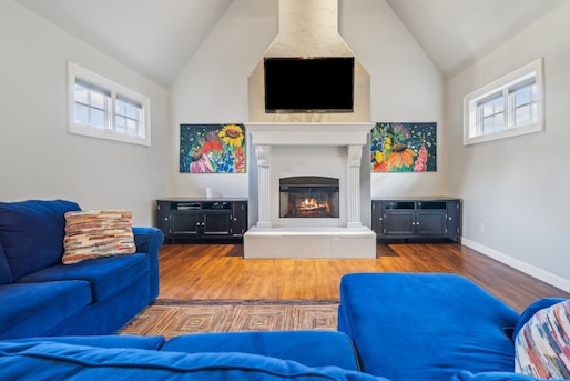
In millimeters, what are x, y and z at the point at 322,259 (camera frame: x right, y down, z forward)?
(510, 898, 3588)

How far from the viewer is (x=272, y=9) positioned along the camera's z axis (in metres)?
4.52

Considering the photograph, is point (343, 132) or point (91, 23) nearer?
point (91, 23)

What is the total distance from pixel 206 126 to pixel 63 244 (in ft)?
9.80

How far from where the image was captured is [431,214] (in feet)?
13.3

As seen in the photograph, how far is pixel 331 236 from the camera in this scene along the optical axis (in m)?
3.63

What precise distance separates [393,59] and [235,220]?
3.76 meters

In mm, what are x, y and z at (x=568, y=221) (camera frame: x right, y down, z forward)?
(2632, 287, 2309)

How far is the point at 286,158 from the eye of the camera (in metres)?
4.24

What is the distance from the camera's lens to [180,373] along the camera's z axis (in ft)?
1.34

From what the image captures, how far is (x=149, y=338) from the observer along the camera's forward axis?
3.03 feet

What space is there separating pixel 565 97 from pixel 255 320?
340 centimetres

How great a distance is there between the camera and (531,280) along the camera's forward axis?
2.62 m

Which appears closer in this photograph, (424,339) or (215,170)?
(424,339)

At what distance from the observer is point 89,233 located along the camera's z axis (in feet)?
7.30

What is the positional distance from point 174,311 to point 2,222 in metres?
1.28

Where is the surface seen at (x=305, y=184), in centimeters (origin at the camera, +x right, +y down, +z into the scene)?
(34, -9, 419)

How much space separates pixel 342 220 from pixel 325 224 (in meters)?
0.27

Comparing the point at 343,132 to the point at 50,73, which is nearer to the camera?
the point at 50,73

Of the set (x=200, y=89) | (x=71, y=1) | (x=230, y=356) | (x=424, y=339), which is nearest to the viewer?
(x=230, y=356)

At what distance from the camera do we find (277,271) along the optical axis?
3.18 metres

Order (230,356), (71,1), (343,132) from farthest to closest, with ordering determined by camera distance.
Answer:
1. (343,132)
2. (71,1)
3. (230,356)

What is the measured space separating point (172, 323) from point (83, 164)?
2076mm
